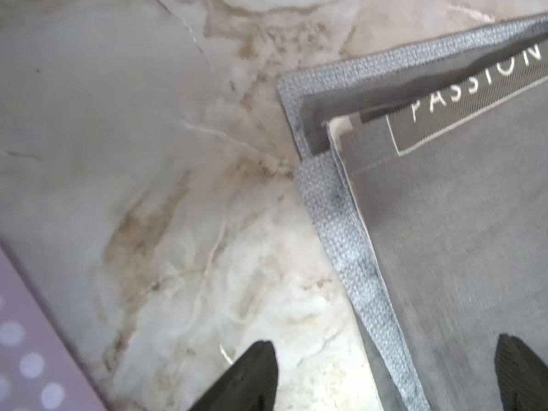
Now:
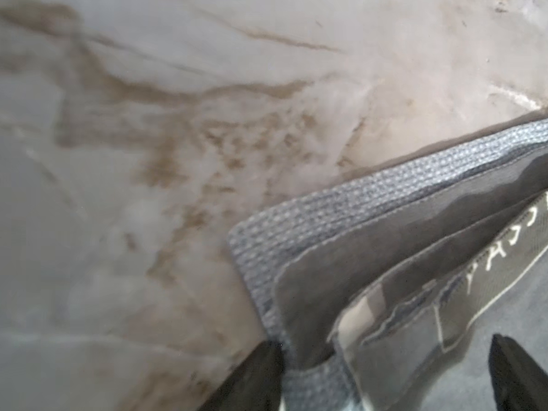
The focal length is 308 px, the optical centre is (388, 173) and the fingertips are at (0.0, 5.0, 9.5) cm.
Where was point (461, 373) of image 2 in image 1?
[414, 175]
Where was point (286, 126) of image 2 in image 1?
[309, 30]
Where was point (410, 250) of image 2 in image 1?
[383, 102]
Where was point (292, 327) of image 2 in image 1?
[309, 137]
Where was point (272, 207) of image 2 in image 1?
[299, 71]
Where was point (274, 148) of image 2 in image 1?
[302, 42]
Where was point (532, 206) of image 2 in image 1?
[472, 77]
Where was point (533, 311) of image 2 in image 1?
[474, 150]
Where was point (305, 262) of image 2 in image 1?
[316, 101]
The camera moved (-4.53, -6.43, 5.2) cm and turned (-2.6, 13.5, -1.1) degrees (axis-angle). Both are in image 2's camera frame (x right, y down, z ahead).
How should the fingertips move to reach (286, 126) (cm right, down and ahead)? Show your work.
Same point in image 1: (309, 30)
Lens distortion: small, but non-square pixels can throw off triangulation
Estimated depth ≈ 8.9 cm
Right of the camera = (x − centre x) × depth / focal length = (286 − 388) × 8.9 / 308 = -2.9 cm
Down from the camera = (y − centre y) × depth / focal length = (126 − 173) × 8.9 / 308 = -1.4 cm
From the fingertips = (right, down, depth) − fingertips = (-2.9, -1.4, 8.9) − (0.0, 5.0, 9.5) = (-2.9, -6.4, -0.6) cm
Is that point where the fingertips would close? no
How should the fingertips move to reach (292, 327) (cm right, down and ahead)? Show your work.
Same point in image 1: (309, 137)
Lens distortion: small
With the camera's turn undone = (309, 137) rotated by (2.6, -13.5, 1.1) degrees = (225, 116)
Parallax in y = 116 − 327 = -211 px
Pixels from centre = 116 − 173 = -57 px
Depth = (focal length × move down − pixels from centre × move ahead) / parallax = (308 × (-6.43) − (-57) × 5.2) / (-211) = (-1980.44 − (-296.4)) / (-211) = -1684.04 / (-211) = 8.0 cm
Right of the camera ≈ -2.5 cm
Down from the camera ≈ 3.7 cm
From the fingertips = (right, down, depth) − fingertips = (-2.5, 3.7, 8.0) − (0.0, 5.0, 9.5) = (-2.5, -1.3, -1.5) cm
Is that point where the fingertips would close? no
